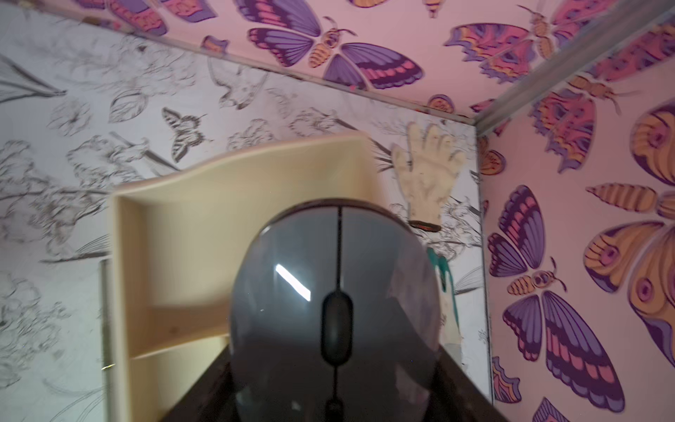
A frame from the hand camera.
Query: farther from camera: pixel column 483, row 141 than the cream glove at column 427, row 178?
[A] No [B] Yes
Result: B
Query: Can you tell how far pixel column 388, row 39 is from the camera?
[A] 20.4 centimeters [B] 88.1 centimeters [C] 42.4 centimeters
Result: C
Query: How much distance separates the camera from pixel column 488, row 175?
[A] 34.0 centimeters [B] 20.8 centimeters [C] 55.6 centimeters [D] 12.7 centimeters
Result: C
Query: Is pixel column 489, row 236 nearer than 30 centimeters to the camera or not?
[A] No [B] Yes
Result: A
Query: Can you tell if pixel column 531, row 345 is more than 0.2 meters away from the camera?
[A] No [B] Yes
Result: B
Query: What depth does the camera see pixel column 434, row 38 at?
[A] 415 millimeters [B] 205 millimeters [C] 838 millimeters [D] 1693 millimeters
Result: A
